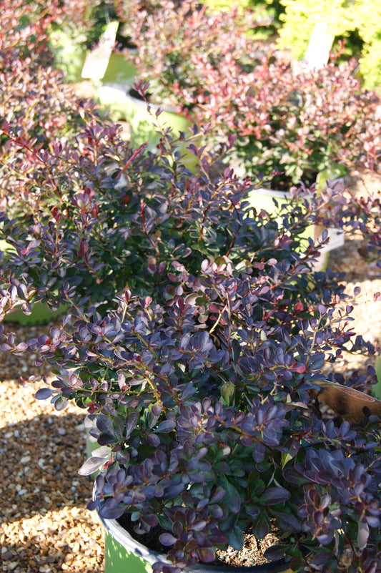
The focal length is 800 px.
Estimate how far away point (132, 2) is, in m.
2.005
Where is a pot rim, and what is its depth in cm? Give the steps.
Location: (194, 569)
Opposite edges: (102, 524), (291, 571)
Size in pixels = √((291 − 102)² + (571 − 524)²) = 195 px
Actual size ≈ 21.5 cm
Distance = focal length × actual size ÷ size in pixels = 800 × 21.5 ÷ 195 = 88.2 cm
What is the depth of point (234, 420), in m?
0.852
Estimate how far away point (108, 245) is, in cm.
107.2
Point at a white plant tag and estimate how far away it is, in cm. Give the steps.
Location: (100, 54)
Opposite edges: (89, 78), (116, 21)
Size in pixels = √((116 − 89)² + (78 − 21)²) = 63 px
Actual size ≈ 12.6 cm
Distance = focal length × actual size ÷ size in pixels = 800 × 12.6 ÷ 63 = 160.0 cm
